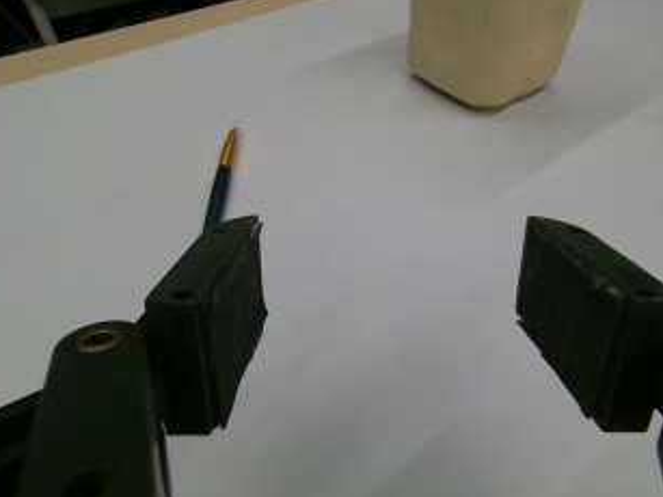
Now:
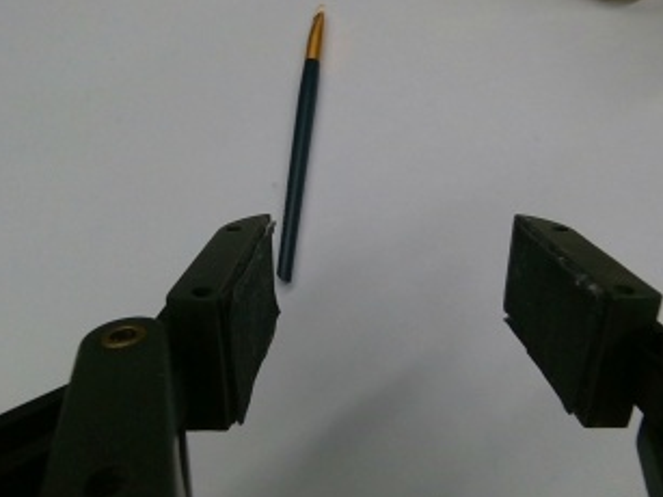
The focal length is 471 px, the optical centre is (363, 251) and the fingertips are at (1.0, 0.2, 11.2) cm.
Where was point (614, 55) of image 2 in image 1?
[485, 152]
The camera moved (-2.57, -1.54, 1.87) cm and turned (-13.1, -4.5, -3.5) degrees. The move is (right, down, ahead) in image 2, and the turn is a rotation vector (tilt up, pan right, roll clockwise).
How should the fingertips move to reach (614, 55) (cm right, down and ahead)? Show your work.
In image 1: (485, 152)
Lens distortion: small
Without the rotation = (485, 152) rotated by (13.1, 4.5, 3.5) degrees = (547, 37)
Shift in x = 547 - 614 = -67 px
Pixels from centre = 547 - 363 = 184 px
Depth = (focal length * move right - pixels from centre * move ahead) / shift = (471 * (-2.57) - 184 * 1.87) / (-67) = (-1210.47 - 344.08) / (-67) = -1554.55 / (-67) = 23.2 cm
Right of the camera ≈ 12.6 cm
Down from the camera ≈ -9.7 cm
From the fingertips = (right, down, depth) - fingertips = (12.6, -9.7, 23.2) - (1.0, 0.2, 11.2) = (11.6, -9.9, 12.0) cm
Would the fingertips close on that exact spot? no
